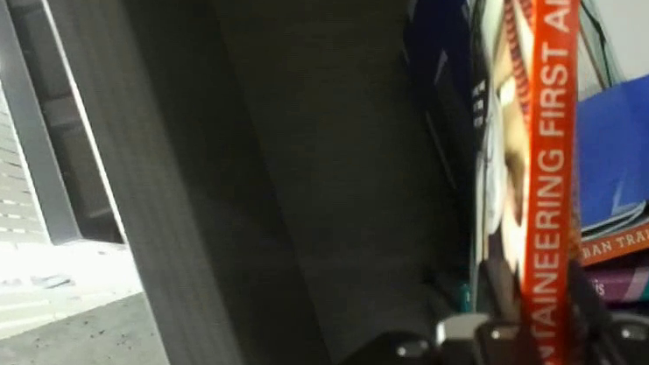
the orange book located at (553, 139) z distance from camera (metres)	0.130
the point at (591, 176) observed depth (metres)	0.326
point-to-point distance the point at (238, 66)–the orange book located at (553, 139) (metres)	0.481
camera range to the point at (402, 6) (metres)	0.597
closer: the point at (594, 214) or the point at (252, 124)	point at (594, 214)
